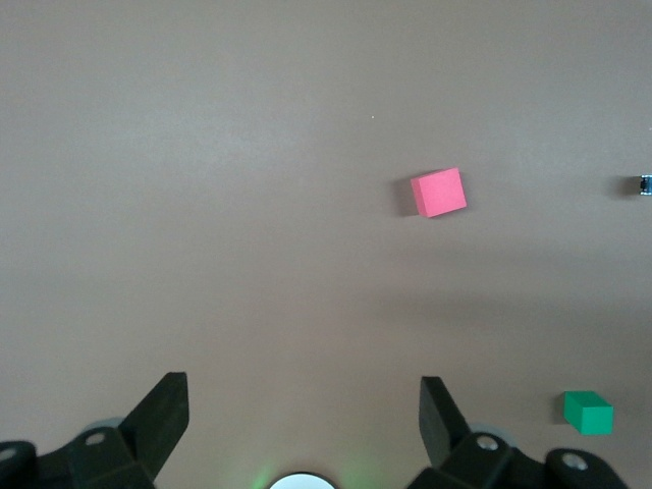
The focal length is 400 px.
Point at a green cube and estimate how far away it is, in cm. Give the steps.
Position in the image: (587, 412)
Edge pixels: (588, 391), (588, 434)
Span in pixels = 434 - 391 = 43 px
True span: about 6.9 cm
Distance from the camera = focal length * true span / span in pixels = 400 * 6.9 / 43 = 64.2 cm
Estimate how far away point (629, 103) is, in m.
0.606
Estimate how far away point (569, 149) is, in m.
0.620
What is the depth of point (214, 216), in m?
0.650
